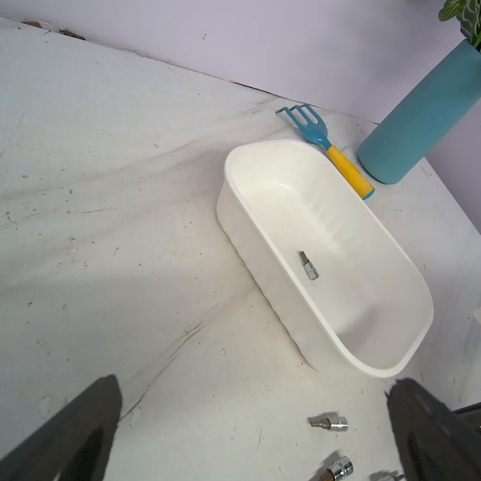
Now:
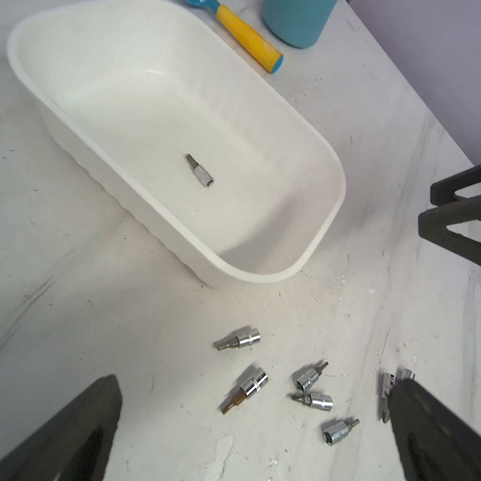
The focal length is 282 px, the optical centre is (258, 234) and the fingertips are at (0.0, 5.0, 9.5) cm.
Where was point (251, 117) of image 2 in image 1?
[352, 233]
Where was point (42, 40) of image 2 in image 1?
[238, 160]
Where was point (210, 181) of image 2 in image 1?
[316, 276]
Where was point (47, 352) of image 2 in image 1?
[192, 381]
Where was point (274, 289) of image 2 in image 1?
[358, 386]
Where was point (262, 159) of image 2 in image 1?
[354, 268]
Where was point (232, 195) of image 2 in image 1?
[331, 292]
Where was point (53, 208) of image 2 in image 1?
[209, 269]
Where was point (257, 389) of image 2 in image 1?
[343, 476]
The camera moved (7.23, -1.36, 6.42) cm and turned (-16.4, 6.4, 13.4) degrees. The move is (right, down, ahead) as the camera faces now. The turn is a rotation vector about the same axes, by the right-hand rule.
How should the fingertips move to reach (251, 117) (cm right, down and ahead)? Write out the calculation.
Same point in image 1: (352, 233)
Lens distortion: small
With the camera's turn undone = (352, 233) rotated by (16.4, -6.4, -13.4) degrees = (310, 133)
Shift in x = 310 - 251 = 59 px
Pixels from centre = 310 - 258 = 52 px
Depth = (focal length * move right - pixels from centre * move ahead) / shift = (282 * 7.23 - 52 * 6.42) / 59 = (2038.86 - 333.84) / 59 = 1705.02 / 59 = 28.9 cm
Right of the camera ≈ -0.8 cm
Down from the camera ≈ -11.3 cm
Offset = (right, down, depth) - fingertips = (-0.8, -11.3, 28.9) - (0.0, 5.0, 9.5) = (-0.8, -16.3, 19.4) cm
Between the fingers? no
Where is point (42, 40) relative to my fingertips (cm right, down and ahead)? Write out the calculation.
Same point in image 1: (238, 160)
Lens distortion: small
With the camera's turn undone = (238, 160) rotated by (16.4, -6.4, -13.4) degrees = (172, 74)
Shift in x = 172 - 42 = 130 px
Pixels from centre = 172 - 258 = -86 px
Depth = (focal length * move right - pixels from centre * move ahead) / shift = (282 * 7.23 - (-86) * 6.42) / 130 = (2038.86 - (-552.12)) / 130 = 2590.98 / 130 = 19.9 cm
Right of the camera ≈ -15.3 cm
Down from the camera ≈ -12.8 cm
Offset = (right, down, depth) - fingertips = (-15.3, -12.8, 19.9) - (0.0, 5.0, 9.5) = (-15.3, -17.8, 10.4) cm
Between the fingers? no
